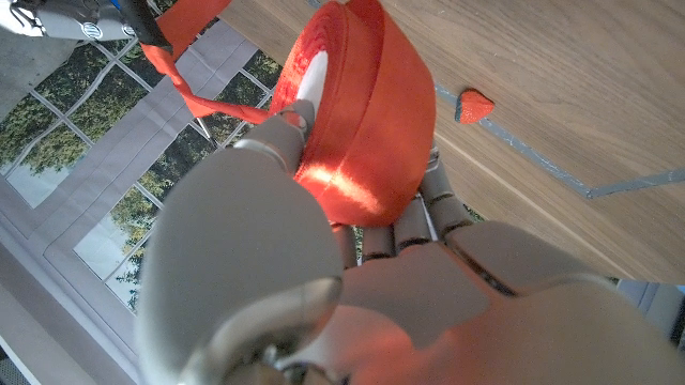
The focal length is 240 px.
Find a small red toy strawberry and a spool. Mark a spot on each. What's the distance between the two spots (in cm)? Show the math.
Small red toy strawberry: at (473, 106), depth ≈ 34.3 cm
Spool: at (359, 102), depth ≈ 9.5 cm
Offset in the image plane ≈ 20.7 cm
Depth offset = 34.3 - 9.5 = 24.8 cm
Total distance = √(offset in the image plane² + depth offset²) = √(20.7² + 24.8²) = 32.3 cm
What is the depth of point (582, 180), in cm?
35.1
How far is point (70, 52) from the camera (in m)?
0.685
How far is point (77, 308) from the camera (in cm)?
55.0
